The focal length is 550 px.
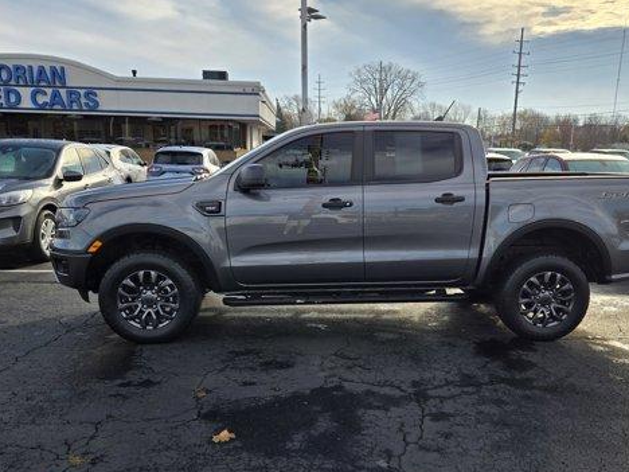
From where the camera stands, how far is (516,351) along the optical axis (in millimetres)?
4927

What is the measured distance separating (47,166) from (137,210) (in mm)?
5015

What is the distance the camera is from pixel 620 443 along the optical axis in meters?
3.34

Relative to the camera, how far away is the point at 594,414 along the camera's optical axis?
3.71 meters

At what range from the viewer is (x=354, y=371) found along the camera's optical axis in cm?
447

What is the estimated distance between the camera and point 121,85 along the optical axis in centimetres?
3420

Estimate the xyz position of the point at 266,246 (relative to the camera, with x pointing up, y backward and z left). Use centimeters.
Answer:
(-10, -505, 43)

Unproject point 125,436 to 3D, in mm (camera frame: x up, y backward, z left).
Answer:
(-1274, -3507, 1198)

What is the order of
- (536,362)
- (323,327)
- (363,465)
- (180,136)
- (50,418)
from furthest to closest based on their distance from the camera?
(180,136) → (323,327) → (536,362) → (50,418) → (363,465)

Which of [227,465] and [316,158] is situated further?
[316,158]

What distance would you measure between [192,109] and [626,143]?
67.5 meters

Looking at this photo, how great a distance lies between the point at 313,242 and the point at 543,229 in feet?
7.02

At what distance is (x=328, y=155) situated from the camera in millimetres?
5143

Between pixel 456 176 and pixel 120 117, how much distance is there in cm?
3424

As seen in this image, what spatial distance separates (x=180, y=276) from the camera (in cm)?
504

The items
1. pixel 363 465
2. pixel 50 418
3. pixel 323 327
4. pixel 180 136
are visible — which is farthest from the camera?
pixel 180 136

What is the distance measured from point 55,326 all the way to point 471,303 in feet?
14.5

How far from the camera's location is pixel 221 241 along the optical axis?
5.04 metres

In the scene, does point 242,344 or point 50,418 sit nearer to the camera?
point 50,418

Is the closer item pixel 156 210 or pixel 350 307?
pixel 156 210

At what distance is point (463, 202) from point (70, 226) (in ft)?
11.8

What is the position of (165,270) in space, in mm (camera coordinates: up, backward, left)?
(-320, -5054, 1336)

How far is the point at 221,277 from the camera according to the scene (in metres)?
5.10
